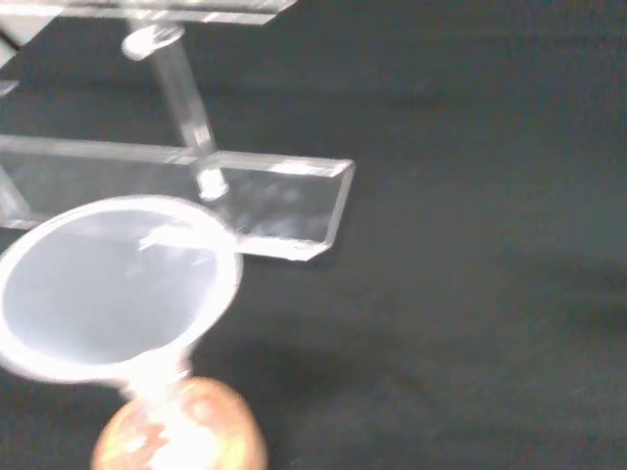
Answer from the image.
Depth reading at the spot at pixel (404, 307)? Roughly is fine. About 15 inches
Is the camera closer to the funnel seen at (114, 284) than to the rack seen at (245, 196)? Yes
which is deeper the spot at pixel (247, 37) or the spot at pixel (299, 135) The spot at pixel (247, 37)
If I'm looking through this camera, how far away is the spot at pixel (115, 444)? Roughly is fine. About 12 inches
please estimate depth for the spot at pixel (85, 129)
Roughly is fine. About 22 inches
